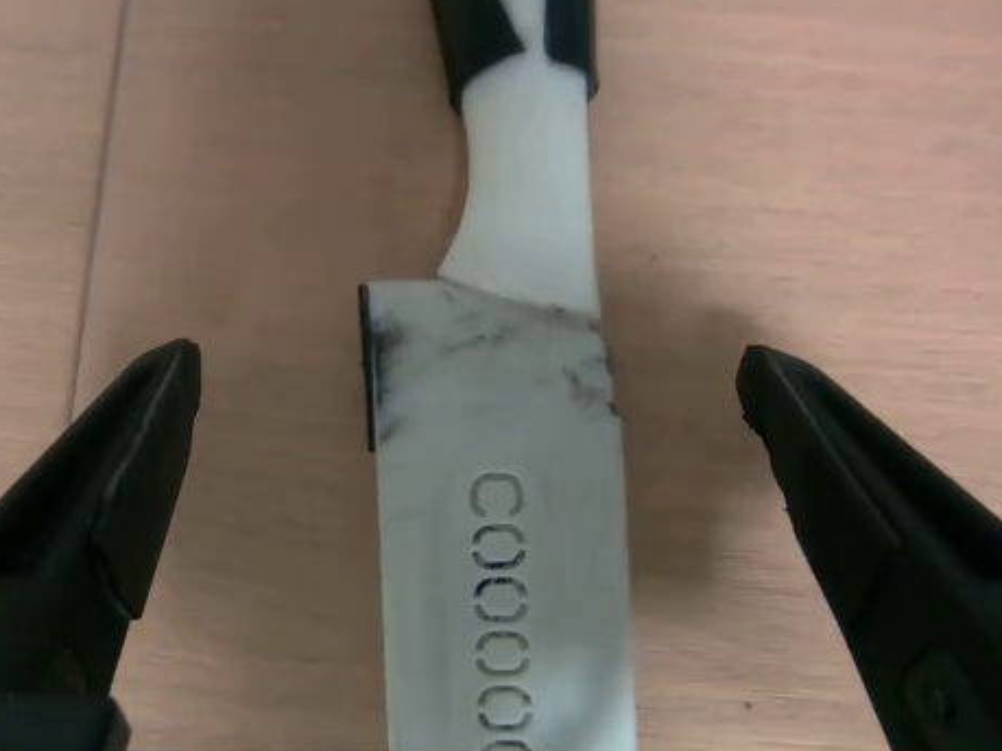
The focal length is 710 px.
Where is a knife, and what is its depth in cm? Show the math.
Pixel: (485, 361)
Opposite edges: (367, 384), (609, 369)
Span in pixels = √((609 − 367)² + (384 − 369)²) = 242 px
True span ≈ 4.4 cm
Depth = focal length × true span ÷ span in pixels = 710 × 4.4 ÷ 242 = 12.9 cm
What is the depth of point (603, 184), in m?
0.150
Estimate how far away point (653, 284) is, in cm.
14.6
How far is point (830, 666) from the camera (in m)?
0.133
